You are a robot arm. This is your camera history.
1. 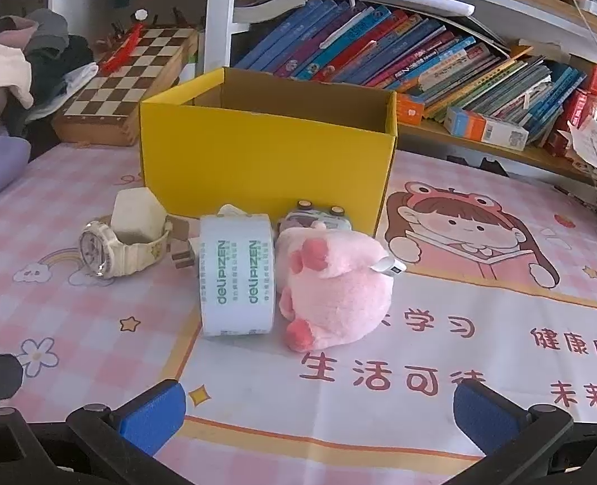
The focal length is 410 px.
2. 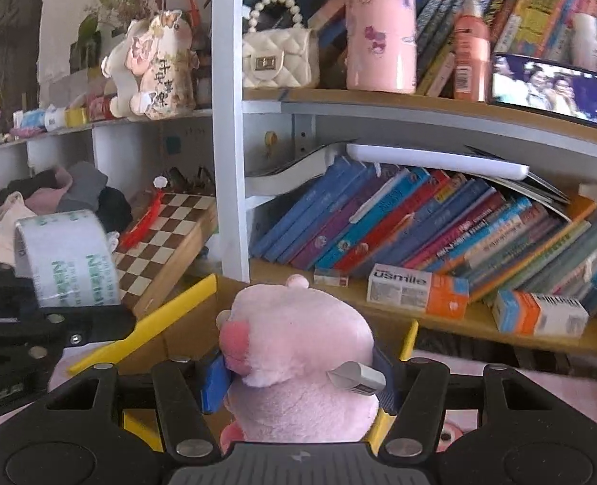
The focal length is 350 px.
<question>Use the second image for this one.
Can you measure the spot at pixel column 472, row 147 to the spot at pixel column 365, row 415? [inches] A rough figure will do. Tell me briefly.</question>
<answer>23 inches</answer>
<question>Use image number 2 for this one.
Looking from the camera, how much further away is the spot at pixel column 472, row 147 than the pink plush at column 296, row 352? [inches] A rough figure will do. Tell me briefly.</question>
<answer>Roughly 18 inches farther from the camera.</answer>
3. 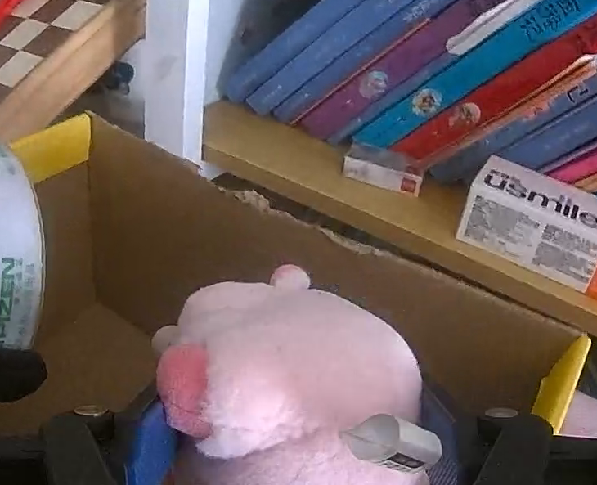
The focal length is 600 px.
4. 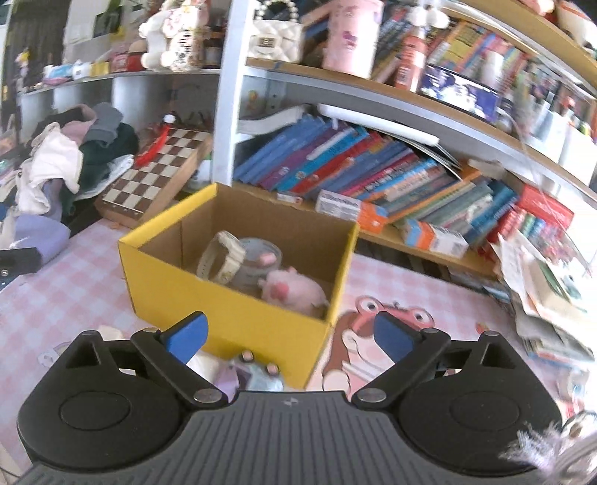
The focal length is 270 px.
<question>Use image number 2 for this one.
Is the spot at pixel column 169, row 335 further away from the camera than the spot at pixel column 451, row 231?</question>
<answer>nope</answer>
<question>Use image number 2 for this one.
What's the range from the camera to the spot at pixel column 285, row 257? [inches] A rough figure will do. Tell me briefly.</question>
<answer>Depth: 24 inches.</answer>
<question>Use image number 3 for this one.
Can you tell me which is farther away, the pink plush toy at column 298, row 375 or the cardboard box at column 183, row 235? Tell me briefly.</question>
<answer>The cardboard box.</answer>
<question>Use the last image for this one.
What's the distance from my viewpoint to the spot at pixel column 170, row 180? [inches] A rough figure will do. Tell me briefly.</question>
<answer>20 inches or so.</answer>
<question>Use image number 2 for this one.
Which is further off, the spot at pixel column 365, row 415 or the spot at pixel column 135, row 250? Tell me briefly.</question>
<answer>It would be the spot at pixel column 135, row 250.</answer>
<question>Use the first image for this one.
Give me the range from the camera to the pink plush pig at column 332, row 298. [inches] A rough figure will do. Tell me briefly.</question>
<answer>Maybe 10 inches.</answer>
